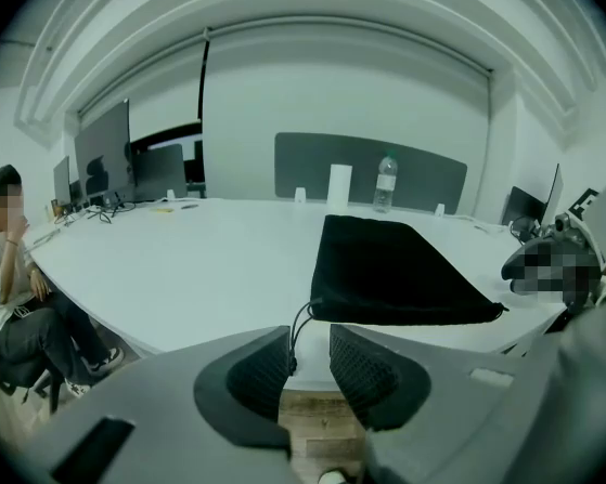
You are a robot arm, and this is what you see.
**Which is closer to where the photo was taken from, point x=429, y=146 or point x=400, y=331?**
point x=400, y=331

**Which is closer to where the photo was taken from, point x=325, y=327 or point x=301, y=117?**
point x=325, y=327

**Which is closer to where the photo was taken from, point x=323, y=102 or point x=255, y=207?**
point x=255, y=207

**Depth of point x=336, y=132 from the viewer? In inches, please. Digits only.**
27.7

